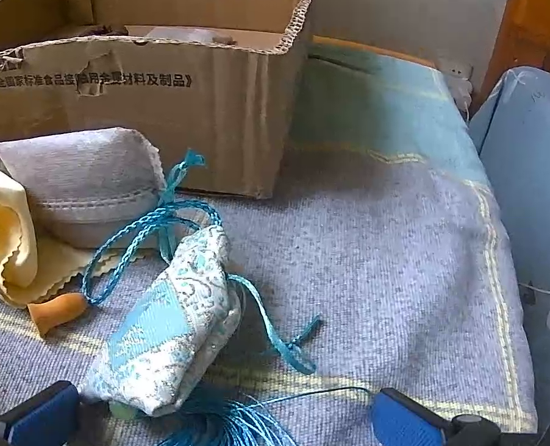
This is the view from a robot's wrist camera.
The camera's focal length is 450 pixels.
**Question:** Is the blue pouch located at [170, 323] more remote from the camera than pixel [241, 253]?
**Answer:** no

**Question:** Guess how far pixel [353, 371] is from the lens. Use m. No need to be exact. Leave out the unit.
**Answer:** 0.16

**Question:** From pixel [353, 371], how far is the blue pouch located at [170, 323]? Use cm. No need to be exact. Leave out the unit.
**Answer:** 7

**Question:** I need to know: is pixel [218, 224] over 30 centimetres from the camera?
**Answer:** no

